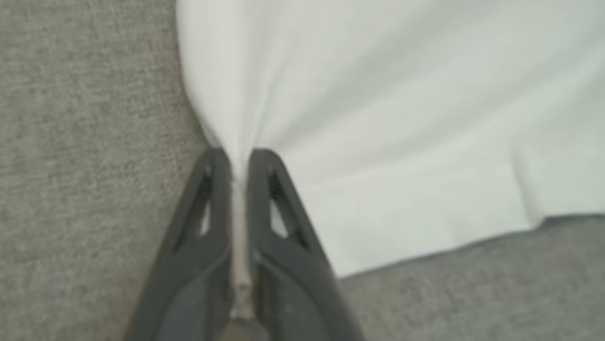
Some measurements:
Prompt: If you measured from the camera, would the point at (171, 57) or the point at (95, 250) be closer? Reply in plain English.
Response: It's the point at (95, 250).

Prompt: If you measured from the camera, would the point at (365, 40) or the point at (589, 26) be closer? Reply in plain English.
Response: It's the point at (365, 40).

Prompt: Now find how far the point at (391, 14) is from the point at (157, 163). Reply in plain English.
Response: My estimate is 6.1 cm.

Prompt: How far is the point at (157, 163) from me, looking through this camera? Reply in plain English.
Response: Maybe 10.2 cm.

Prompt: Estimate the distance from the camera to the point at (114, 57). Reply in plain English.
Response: Roughly 10.9 cm from the viewpoint.

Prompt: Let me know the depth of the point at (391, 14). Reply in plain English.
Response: I'd estimate 12.2 cm.

